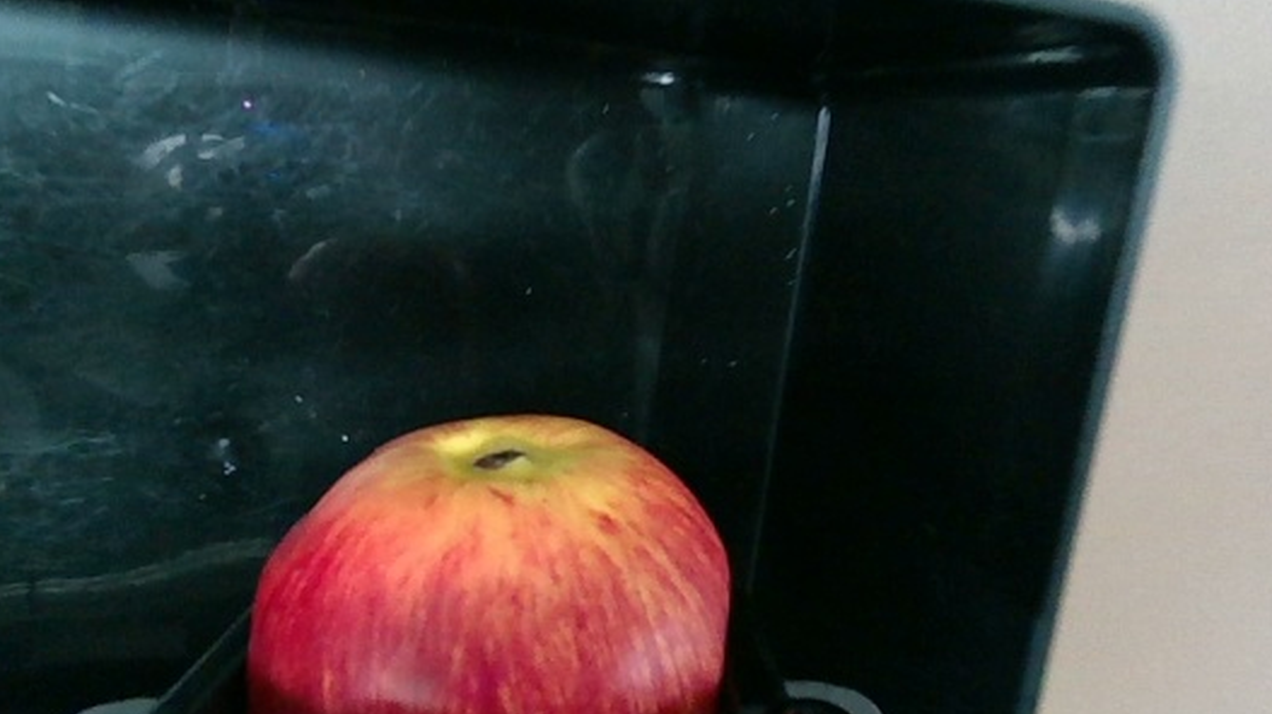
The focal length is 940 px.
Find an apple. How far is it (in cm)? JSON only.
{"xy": [488, 625], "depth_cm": 11.3}
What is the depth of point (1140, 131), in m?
0.175
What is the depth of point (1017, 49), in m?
0.191
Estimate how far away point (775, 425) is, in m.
0.269
